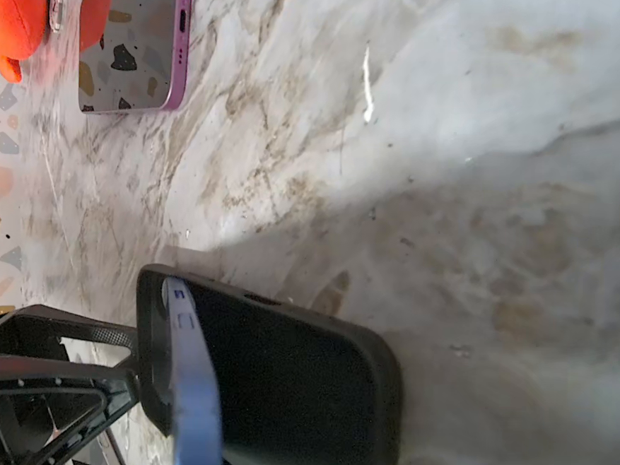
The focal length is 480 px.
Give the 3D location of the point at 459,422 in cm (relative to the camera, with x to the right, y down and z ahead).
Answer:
(3.2, 4.0, 11.5)

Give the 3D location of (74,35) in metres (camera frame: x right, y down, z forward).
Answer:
(-0.190, -0.150, 0.360)

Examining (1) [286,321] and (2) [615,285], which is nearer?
(2) [615,285]

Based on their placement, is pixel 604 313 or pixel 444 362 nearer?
pixel 604 313

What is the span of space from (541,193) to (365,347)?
0.166 feet

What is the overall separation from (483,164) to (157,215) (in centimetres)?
17.1

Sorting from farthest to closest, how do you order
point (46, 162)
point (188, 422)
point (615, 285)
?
point (46, 162)
point (615, 285)
point (188, 422)

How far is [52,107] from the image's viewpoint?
16.49 inches

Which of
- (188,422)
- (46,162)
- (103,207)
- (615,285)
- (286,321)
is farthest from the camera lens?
(46,162)

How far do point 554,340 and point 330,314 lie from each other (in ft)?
0.19

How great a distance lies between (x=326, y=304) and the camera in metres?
0.15

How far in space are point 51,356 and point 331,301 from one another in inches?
6.93

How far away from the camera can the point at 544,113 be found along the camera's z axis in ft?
0.34

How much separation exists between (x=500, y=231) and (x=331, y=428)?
6.5cm

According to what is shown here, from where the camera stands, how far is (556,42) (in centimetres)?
10.3

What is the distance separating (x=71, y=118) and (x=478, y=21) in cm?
34.7

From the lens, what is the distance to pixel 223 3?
0.622 feet

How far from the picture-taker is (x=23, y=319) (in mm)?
228

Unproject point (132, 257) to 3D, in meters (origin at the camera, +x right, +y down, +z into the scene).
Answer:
(-0.105, 0.014, 0.266)

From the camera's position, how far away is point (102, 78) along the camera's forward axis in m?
0.28

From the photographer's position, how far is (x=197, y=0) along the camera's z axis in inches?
8.08

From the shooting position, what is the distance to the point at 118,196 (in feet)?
0.93

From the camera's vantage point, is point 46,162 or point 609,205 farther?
point 46,162
